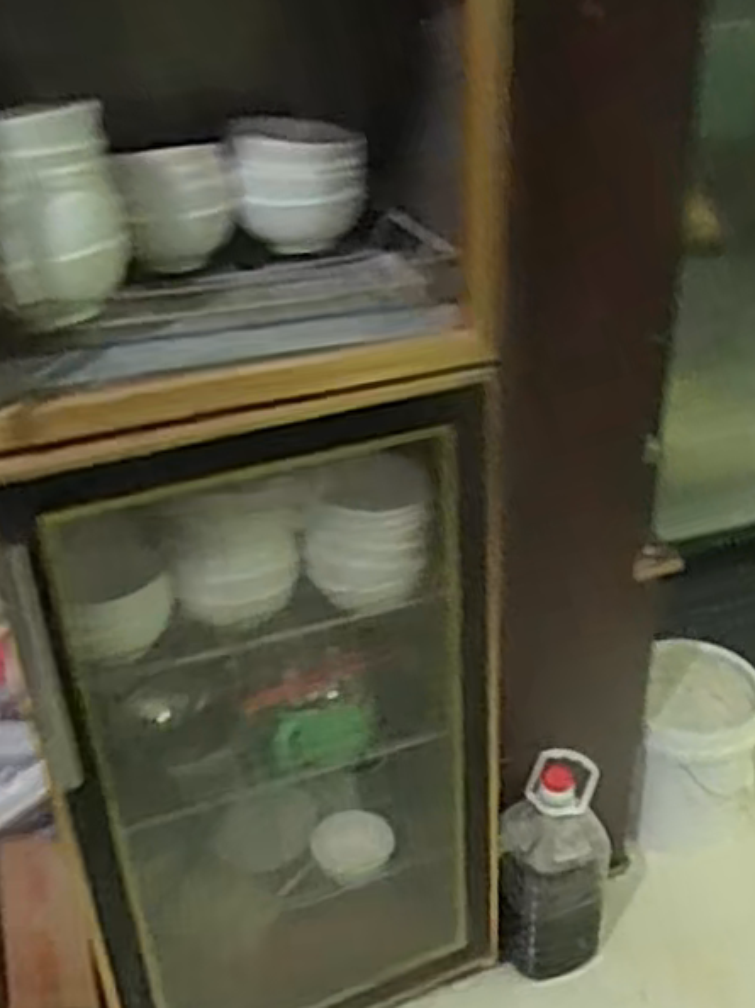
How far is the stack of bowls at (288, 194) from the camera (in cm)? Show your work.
Endpoints: (231, 176), (367, 176)
Actual size ≈ 15.3 cm
Size in the image = 367 − 231 = 136 px
Focal length ≈ 1100 px
Depth = focal length × actual size / size in the image = 1100 × 15.3 / 136 = 123.8 cm
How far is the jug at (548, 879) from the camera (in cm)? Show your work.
Endpoints: (554, 749), (554, 978)
Actual size ≈ 34.2 cm
Size in the image = 978 − 749 = 229 px
Depth = focal length × actual size / size in the image = 1100 × 34.2 / 229 = 164.3 cm
